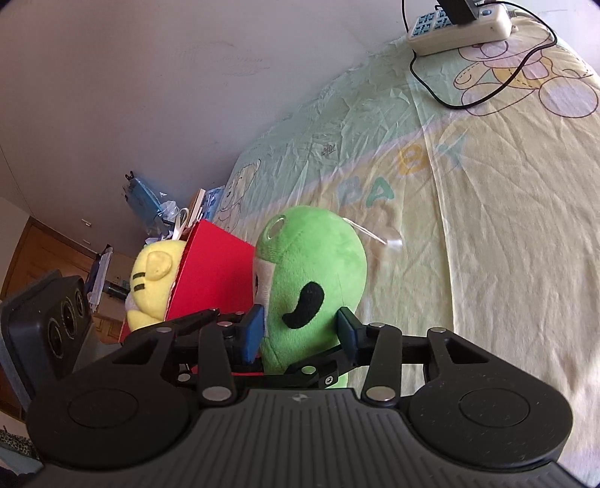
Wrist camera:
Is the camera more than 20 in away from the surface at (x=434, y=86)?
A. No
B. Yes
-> A.
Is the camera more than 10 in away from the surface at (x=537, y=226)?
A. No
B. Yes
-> A.
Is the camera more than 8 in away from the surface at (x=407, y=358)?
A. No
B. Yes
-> A.
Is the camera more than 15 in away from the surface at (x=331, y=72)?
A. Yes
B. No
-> A.
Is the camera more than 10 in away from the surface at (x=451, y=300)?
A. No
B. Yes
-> A.
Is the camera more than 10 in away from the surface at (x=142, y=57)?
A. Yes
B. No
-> A.
